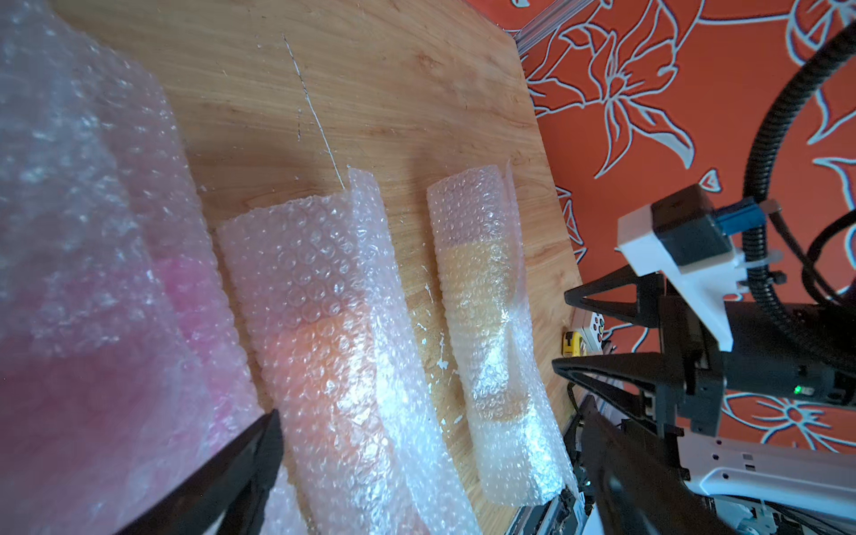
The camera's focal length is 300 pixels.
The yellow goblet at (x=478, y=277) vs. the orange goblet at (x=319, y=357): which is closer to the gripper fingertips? orange goblet
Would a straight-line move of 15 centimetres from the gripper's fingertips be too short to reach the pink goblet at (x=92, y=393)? no
